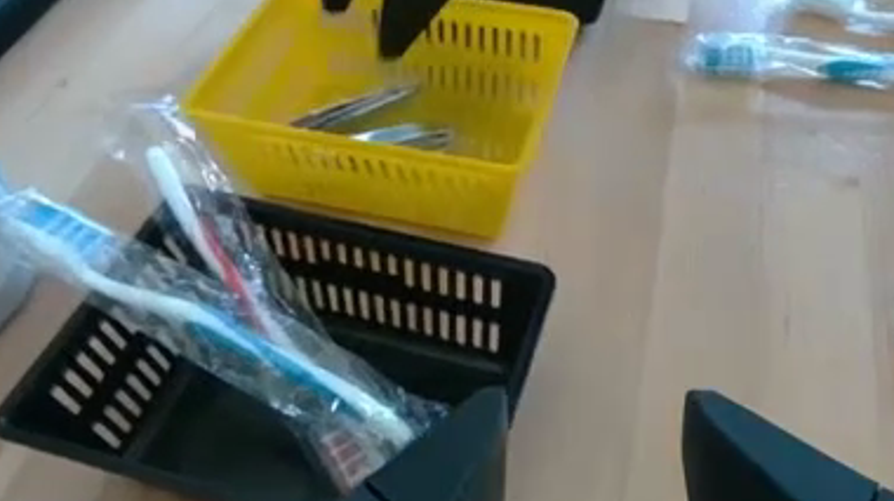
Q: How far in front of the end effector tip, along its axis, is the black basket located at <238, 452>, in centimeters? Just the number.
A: 14.9
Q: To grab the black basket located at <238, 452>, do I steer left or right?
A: left
